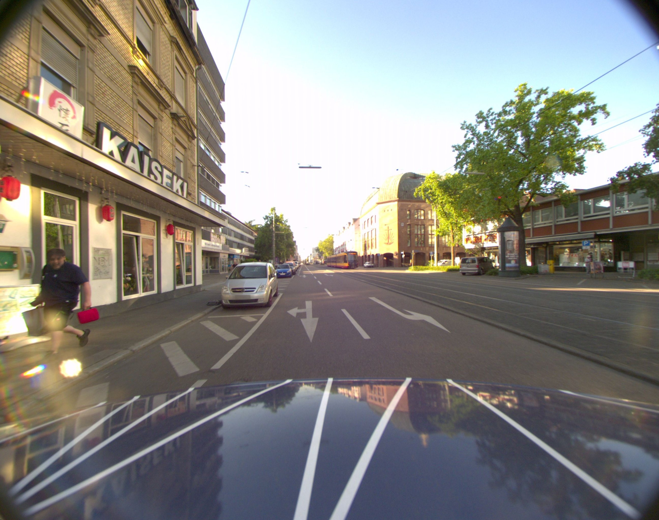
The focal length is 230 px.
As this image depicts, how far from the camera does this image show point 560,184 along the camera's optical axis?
21499 millimetres

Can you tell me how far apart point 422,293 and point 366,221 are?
6212 centimetres

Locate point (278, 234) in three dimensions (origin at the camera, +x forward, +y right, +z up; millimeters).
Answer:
(54749, -12466, 6681)

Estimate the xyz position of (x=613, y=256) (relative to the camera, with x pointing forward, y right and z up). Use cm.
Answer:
(2330, 2848, 65)

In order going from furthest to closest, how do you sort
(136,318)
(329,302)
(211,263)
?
1. (211,263)
2. (329,302)
3. (136,318)

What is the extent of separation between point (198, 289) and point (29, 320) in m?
9.05

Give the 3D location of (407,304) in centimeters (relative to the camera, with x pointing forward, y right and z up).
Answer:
(848, 282, -154)

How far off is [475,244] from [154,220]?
3983cm

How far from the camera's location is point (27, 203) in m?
4.74

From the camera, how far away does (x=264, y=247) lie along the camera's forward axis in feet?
187

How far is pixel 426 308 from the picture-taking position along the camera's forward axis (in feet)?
25.6

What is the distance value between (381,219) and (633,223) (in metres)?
40.9

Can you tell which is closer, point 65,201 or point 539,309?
point 65,201

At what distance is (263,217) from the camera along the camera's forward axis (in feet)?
181

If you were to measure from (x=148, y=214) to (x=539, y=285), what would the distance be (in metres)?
21.7

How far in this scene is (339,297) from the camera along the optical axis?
10.4m

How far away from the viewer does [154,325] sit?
6361mm

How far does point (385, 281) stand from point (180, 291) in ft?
42.4

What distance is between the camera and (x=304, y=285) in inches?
658

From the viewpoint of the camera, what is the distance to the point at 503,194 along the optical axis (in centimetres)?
2192

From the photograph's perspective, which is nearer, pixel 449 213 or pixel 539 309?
pixel 539 309

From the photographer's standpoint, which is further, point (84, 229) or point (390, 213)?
point (390, 213)

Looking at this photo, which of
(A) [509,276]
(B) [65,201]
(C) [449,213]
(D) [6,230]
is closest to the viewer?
(D) [6,230]
